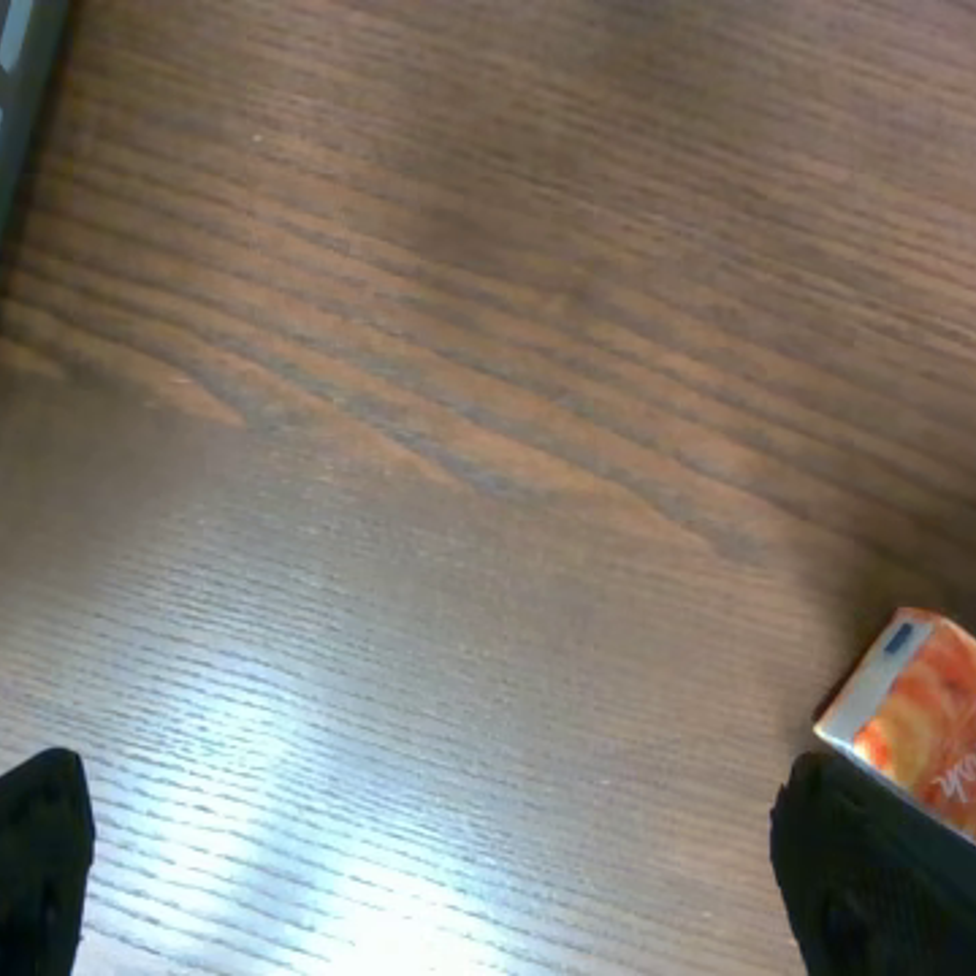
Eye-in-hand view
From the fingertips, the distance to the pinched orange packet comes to 0.238 m.
